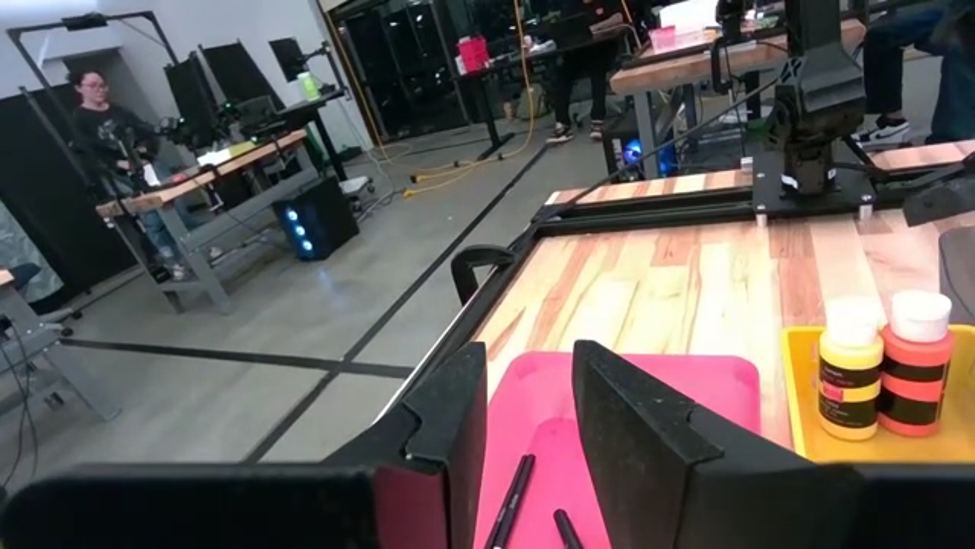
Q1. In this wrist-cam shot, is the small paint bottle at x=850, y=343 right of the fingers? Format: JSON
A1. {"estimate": true}

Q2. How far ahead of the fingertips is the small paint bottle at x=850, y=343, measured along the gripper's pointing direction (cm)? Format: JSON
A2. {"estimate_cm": 17.7}

